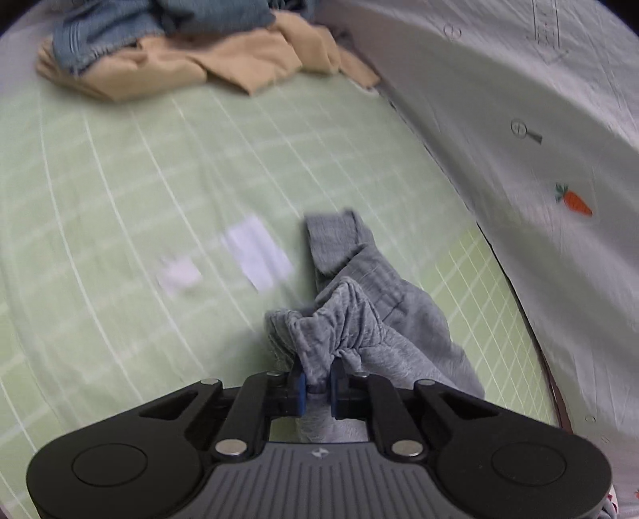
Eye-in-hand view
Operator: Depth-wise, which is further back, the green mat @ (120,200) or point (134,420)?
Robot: green mat @ (120,200)
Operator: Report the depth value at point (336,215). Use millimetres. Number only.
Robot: 276
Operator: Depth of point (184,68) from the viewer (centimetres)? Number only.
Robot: 22.0
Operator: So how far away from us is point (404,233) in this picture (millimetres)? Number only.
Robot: 347
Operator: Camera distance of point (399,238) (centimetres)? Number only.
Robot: 33.8
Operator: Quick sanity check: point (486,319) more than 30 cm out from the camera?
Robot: yes
